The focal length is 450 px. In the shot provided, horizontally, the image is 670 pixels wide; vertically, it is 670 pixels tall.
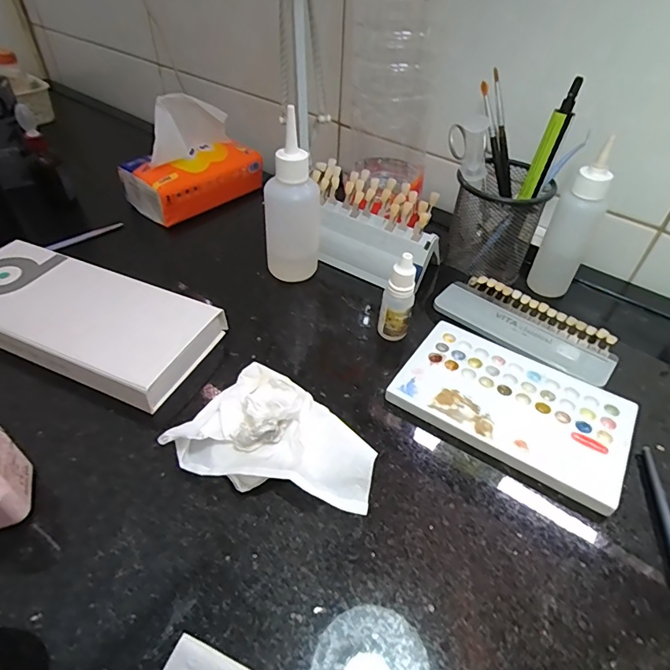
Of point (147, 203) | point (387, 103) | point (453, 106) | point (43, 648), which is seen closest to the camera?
point (43, 648)

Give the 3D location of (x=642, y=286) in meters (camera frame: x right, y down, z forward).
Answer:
(0.328, -0.052, 0.478)

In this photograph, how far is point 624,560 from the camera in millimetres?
252

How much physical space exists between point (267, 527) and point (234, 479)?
3.3 cm

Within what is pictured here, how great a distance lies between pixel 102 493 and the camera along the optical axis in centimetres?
26.8

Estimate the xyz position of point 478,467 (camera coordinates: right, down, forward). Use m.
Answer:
(0.093, 0.086, 0.291)

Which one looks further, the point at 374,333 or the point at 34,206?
the point at 34,206

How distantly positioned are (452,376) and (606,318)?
0.29 m

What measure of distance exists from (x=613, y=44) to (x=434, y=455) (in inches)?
19.46

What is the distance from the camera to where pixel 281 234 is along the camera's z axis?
39.3cm

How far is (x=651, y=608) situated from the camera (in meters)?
0.23

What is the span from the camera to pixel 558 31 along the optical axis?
483mm

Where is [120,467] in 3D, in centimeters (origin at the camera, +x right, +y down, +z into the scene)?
(-13.4, 8.2, 28.0)

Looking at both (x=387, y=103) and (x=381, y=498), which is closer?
(x=381, y=498)

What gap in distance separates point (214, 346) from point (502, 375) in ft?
0.74

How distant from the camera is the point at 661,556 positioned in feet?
0.83

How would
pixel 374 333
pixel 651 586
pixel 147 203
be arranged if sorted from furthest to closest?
pixel 147 203, pixel 374 333, pixel 651 586

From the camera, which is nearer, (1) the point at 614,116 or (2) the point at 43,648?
(2) the point at 43,648

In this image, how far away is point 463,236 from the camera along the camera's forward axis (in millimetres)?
462

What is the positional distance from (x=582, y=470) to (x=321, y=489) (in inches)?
6.50

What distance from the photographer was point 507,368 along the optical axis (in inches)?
13.43

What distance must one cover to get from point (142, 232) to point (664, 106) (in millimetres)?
664

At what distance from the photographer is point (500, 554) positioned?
25.2cm
